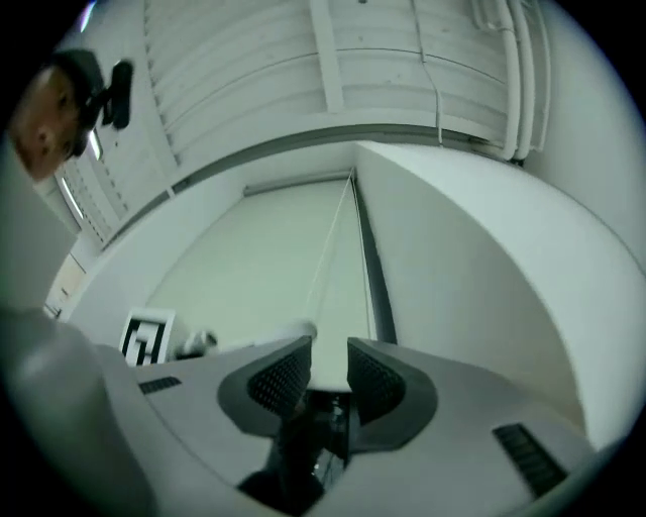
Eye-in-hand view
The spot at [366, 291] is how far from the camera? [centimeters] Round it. 31
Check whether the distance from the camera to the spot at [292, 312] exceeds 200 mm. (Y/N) Y
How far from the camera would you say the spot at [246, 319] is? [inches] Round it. 12
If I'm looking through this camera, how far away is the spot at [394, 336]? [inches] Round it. 9
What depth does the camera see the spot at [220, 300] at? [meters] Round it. 0.34
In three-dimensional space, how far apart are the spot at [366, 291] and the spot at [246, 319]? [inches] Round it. 10
